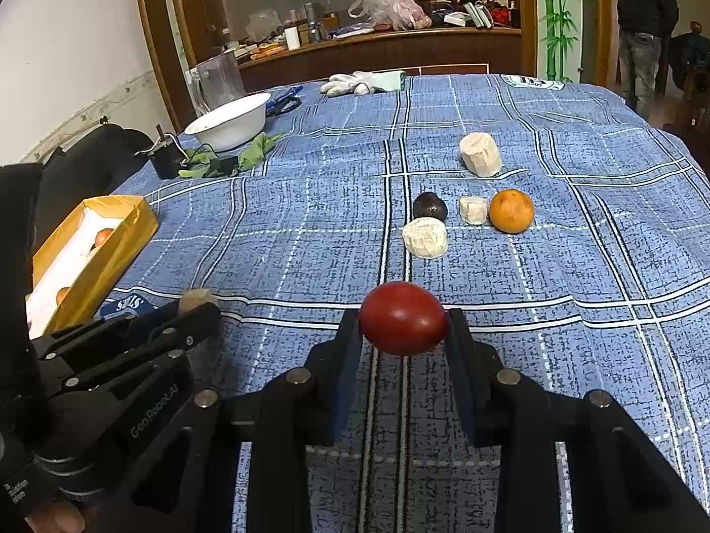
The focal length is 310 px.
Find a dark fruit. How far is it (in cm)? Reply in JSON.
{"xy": [428, 204], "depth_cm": 21.9}
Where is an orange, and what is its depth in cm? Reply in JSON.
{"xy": [510, 208], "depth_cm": 19.7}
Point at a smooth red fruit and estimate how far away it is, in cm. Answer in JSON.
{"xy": [403, 320], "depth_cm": 10.4}
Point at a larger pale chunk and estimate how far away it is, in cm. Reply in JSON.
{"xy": [479, 149], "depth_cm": 25.4}
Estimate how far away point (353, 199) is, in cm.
25.0
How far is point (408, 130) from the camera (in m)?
0.360
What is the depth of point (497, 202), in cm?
20.3
